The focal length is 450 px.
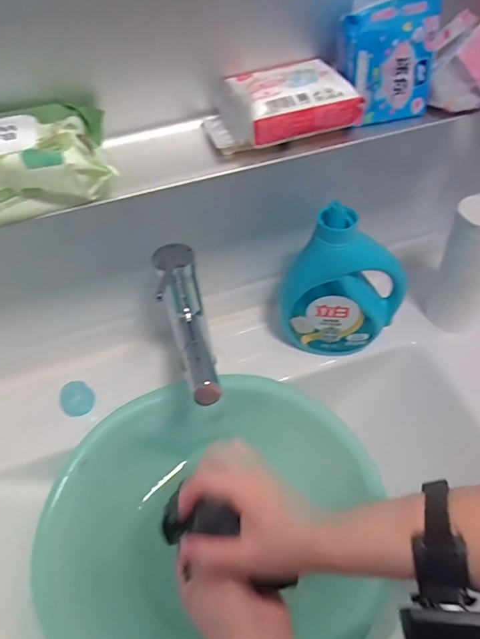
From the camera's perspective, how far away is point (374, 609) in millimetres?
481

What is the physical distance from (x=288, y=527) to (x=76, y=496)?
29.4 cm

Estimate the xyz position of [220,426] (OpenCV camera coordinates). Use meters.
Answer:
(-0.026, 0.144, 0.600)

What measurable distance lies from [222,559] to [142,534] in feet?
0.807

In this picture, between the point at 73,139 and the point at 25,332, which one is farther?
the point at 25,332

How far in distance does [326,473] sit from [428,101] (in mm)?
421

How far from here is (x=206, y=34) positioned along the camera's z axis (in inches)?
16.61

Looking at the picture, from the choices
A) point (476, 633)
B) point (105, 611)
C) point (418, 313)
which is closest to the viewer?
point (476, 633)

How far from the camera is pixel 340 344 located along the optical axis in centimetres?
61.4

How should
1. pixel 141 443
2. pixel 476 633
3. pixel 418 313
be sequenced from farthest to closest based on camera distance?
pixel 418 313 → pixel 141 443 → pixel 476 633

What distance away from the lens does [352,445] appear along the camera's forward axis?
1.774ft

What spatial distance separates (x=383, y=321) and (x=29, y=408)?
0.482m

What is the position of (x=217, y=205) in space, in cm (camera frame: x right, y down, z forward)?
(-3.4, -17.7, 68.5)

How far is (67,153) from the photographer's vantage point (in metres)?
0.328

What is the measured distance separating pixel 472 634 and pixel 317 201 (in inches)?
21.10

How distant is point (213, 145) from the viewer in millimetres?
399

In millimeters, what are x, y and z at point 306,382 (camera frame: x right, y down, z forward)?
(86, 82, 582)

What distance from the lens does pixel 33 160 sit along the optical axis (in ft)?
1.057

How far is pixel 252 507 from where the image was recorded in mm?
359

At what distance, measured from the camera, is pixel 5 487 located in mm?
564

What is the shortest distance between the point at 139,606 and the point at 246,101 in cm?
55.3

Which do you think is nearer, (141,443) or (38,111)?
(38,111)
